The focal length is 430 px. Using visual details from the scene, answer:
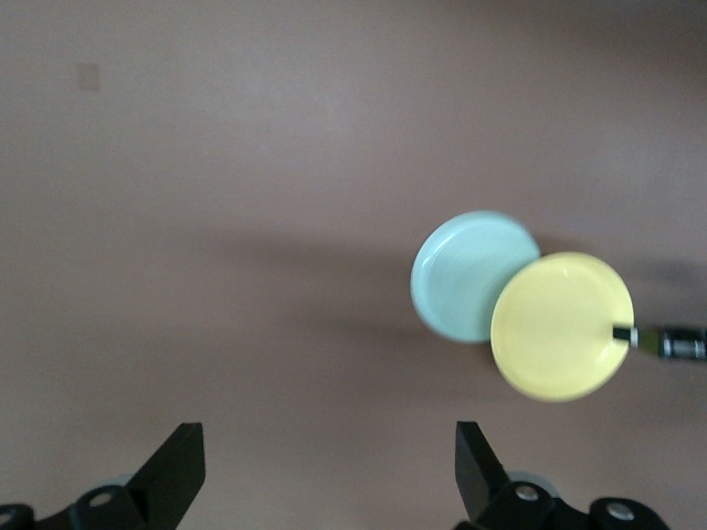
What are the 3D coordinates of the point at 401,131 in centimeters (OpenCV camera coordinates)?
(5.5, -16.9, 52.4)

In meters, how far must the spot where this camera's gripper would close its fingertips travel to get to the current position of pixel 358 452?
0.522

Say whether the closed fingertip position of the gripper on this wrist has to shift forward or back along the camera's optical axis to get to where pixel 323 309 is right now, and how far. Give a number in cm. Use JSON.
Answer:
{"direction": "forward", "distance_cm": 41.2}

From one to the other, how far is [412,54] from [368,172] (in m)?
0.146

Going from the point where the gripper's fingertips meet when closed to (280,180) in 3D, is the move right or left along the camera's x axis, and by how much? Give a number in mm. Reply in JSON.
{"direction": "left", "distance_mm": 84}

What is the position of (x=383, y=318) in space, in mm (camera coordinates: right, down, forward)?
(37, 67, 589)

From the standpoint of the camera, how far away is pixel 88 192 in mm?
507

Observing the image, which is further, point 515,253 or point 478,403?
point 478,403

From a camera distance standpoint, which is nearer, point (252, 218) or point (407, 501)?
point (252, 218)

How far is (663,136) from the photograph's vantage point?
557mm

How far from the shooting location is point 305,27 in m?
0.482

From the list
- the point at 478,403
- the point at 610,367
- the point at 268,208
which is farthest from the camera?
the point at 478,403

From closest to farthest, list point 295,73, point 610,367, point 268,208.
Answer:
point 295,73 → point 268,208 → point 610,367

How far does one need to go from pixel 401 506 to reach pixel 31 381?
0.563 metres

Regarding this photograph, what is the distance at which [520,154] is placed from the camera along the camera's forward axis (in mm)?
546

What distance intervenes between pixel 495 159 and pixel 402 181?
0.123 m

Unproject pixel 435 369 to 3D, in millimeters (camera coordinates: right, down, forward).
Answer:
(114, 144, 618)

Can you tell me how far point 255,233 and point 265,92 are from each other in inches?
6.62

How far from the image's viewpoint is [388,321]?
23.26 inches

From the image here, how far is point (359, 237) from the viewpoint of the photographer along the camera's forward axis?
555mm

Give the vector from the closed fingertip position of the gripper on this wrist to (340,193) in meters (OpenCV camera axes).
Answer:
(-0.010, -0.157, 0.373)

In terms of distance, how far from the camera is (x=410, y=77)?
1.666 feet

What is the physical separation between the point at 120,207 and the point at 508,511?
1.779 ft

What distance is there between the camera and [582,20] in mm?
509

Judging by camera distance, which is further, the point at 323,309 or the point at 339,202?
the point at 323,309

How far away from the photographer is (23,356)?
0.552m

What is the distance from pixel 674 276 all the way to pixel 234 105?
2.120 feet
